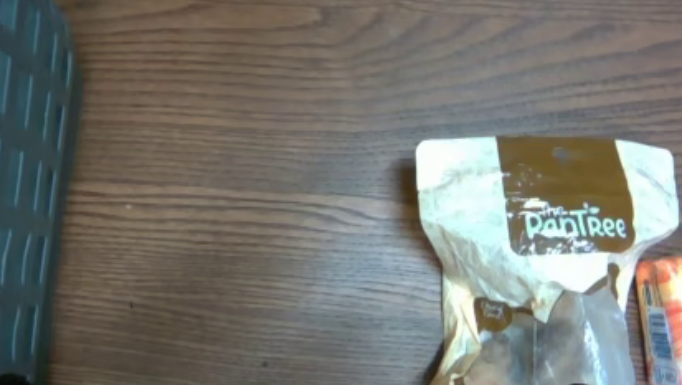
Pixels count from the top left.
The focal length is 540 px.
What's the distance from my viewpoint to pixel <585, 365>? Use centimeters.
27.6
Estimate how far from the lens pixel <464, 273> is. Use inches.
11.8
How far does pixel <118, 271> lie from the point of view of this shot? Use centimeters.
31.7
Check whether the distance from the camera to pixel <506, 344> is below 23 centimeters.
No.
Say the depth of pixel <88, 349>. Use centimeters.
30.8
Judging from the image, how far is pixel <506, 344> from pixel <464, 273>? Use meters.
0.047
